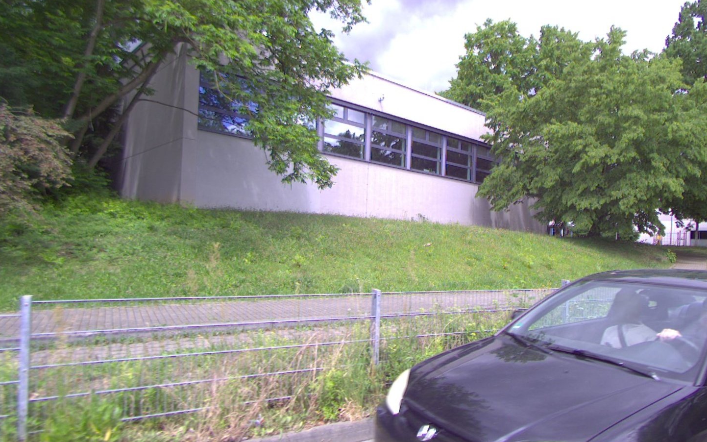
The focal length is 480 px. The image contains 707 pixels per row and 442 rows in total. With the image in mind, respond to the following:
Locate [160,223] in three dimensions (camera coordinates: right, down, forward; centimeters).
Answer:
(-510, 9, 1342)

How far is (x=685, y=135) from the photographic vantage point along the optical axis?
20.9 meters

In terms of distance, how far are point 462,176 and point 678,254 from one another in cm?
1319

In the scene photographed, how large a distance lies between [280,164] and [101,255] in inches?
204

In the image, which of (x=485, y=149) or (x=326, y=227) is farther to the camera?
(x=485, y=149)

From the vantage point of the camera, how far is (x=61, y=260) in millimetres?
10399

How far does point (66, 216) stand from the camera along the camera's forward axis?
42.9 feet

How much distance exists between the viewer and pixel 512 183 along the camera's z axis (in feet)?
86.7

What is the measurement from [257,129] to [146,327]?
8023 millimetres

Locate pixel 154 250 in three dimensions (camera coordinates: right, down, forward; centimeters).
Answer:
(-458, 66, 1164)

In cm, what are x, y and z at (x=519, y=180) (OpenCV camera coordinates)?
(927, -221, 2636)

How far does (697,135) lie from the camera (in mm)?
21287

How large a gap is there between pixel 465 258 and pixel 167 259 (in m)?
8.78

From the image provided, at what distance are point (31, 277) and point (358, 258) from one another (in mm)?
7281

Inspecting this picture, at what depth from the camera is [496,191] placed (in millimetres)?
29493

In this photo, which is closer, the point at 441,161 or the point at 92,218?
the point at 92,218

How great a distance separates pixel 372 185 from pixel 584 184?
1073 centimetres

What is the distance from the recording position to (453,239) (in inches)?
665

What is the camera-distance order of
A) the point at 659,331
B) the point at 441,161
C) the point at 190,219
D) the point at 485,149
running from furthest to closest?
the point at 485,149, the point at 441,161, the point at 190,219, the point at 659,331

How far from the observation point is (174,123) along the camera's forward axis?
20.2m

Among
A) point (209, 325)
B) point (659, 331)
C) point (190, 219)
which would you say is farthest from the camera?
point (190, 219)

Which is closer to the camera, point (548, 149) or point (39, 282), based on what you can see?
point (39, 282)

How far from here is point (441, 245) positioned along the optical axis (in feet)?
52.6
